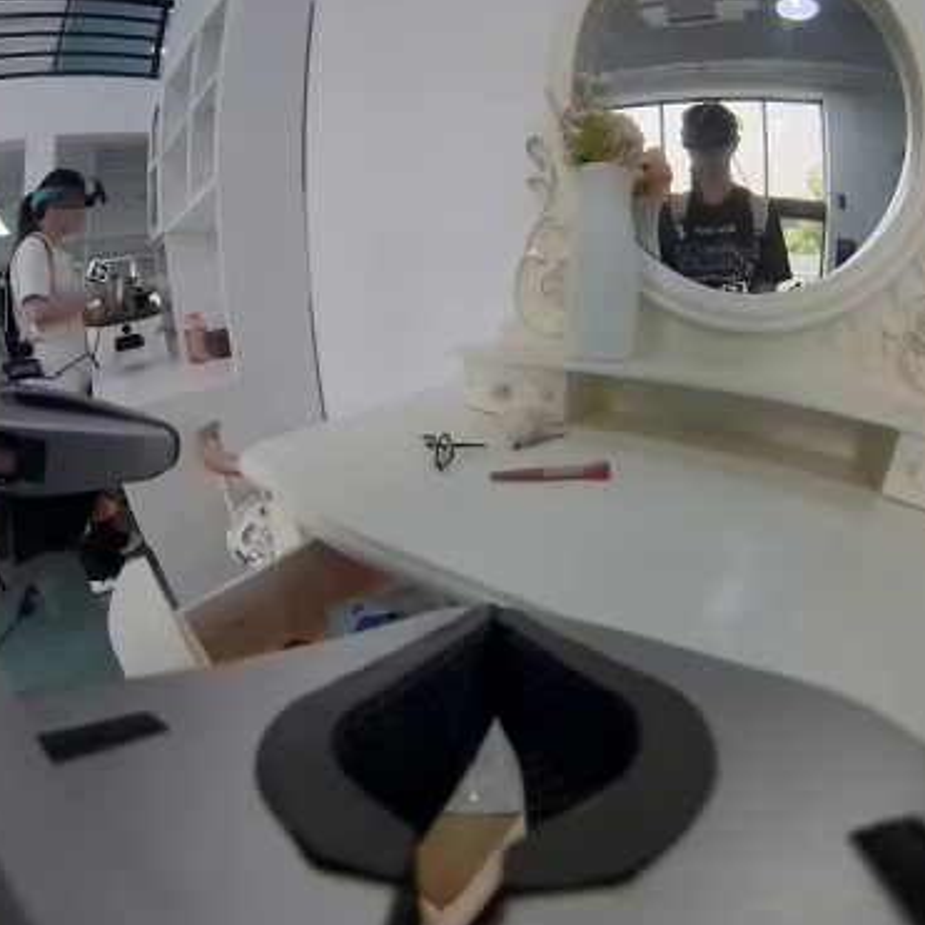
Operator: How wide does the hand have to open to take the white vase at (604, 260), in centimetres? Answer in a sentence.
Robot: The white vase at (604, 260) has a width of 8.2 cm.
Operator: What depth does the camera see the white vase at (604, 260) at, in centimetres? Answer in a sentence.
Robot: Relative to the camera, the white vase at (604, 260) sits at a depth of 41.8 cm.
